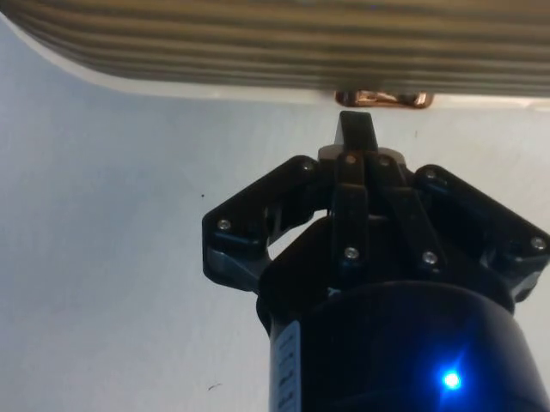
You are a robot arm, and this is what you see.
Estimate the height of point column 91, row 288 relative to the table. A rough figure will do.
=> Around 0 mm.
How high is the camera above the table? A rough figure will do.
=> Around 382 mm.
